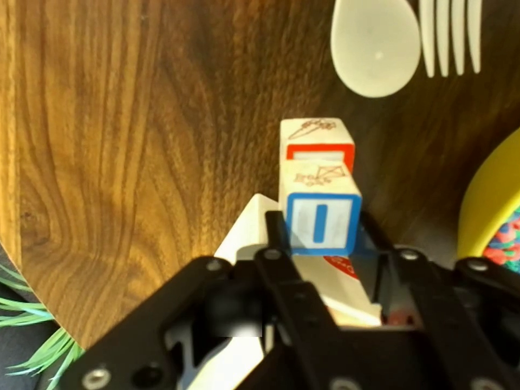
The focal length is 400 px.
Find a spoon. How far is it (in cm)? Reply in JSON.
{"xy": [375, 30], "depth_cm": 16.9}
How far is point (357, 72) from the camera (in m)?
0.177
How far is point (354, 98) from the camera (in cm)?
19.2
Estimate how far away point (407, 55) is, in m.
0.173
